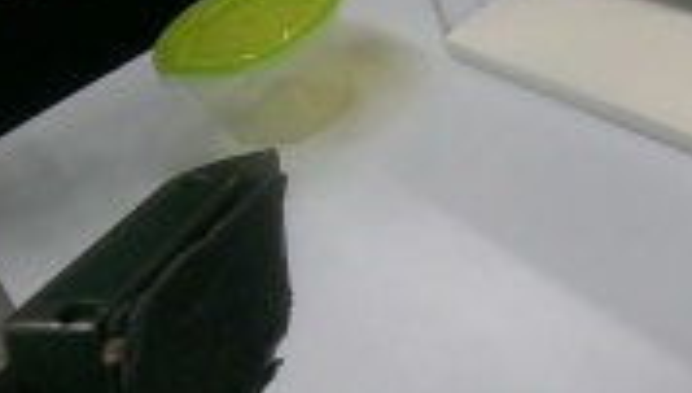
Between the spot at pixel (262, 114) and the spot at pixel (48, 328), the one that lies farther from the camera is the spot at pixel (262, 114).
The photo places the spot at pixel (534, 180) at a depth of 375 mm.
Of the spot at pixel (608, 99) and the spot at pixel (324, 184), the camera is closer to the spot at pixel (608, 99).
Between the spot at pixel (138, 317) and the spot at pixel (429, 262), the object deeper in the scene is the spot at pixel (429, 262).
